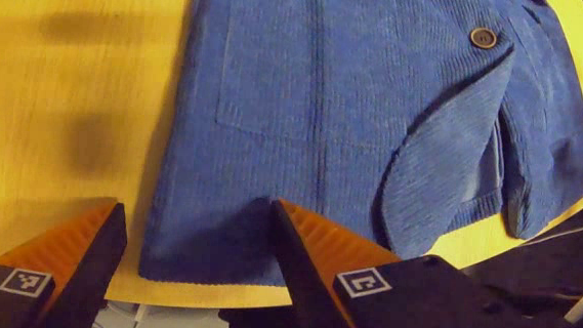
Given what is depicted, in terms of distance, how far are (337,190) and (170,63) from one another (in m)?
0.12

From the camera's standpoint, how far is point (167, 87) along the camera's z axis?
0.15 meters

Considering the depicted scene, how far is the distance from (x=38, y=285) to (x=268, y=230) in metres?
0.11

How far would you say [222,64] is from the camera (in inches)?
6.32

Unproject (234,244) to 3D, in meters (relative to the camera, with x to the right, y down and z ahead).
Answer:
(-0.026, 0.046, 0.156)

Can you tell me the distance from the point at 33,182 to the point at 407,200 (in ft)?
0.67

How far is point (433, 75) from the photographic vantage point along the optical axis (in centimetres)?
20.5

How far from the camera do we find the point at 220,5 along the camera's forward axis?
0.16 metres

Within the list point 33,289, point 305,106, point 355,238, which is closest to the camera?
point 33,289

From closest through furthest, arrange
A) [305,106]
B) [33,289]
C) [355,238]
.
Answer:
[33,289] → [355,238] → [305,106]

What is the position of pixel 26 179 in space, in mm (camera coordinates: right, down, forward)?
(-128, 16, 125)

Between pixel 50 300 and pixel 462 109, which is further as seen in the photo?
pixel 462 109

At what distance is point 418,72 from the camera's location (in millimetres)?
201

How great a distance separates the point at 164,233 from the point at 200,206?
0.02 meters

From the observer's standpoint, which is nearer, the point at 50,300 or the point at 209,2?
the point at 50,300

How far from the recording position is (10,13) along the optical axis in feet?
0.40

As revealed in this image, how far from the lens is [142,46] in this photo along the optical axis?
15.0cm

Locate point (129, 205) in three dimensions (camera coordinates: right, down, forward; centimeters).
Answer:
(-7.6, 2.6, 14.4)

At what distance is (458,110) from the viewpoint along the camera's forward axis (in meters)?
0.20

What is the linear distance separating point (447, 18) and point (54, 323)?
29.3 centimetres

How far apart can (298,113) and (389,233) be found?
0.315 ft

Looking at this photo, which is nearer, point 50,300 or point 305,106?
point 50,300

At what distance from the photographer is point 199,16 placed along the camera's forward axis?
0.518 ft
